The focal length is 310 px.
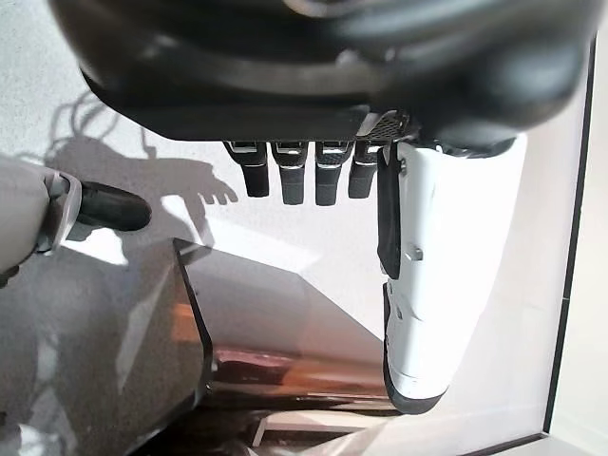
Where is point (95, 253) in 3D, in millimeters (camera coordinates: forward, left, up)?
(492, 346, -47)

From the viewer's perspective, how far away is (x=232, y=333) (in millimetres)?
264

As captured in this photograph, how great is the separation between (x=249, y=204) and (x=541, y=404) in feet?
5.187

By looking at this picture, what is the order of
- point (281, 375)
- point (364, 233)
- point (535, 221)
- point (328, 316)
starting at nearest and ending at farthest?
point (281, 375) → point (328, 316) → point (364, 233) → point (535, 221)

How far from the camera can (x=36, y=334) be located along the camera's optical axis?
449 mm

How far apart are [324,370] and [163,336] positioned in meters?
0.388

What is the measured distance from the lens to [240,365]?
0.758ft

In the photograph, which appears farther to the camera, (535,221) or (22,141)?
(535,221)

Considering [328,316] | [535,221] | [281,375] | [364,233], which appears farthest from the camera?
[535,221]

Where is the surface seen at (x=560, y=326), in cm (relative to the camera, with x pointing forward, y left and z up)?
(138.1, -112.0, -46.1)

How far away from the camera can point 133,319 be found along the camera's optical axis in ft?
1.701

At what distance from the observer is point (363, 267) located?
79.4cm

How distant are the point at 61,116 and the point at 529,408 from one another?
1807mm

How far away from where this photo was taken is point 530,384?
1.291 meters

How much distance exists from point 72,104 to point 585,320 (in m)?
1.839

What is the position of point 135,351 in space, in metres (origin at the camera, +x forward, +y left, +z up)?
(0.518, 0.297, -0.215)

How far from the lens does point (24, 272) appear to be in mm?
444

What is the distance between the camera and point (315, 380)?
26.6 centimetres

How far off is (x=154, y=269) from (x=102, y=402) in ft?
0.720

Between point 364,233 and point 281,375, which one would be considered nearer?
point 281,375

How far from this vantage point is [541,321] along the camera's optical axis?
133.0cm

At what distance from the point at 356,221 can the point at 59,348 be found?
617 mm

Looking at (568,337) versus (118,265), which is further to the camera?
(568,337)
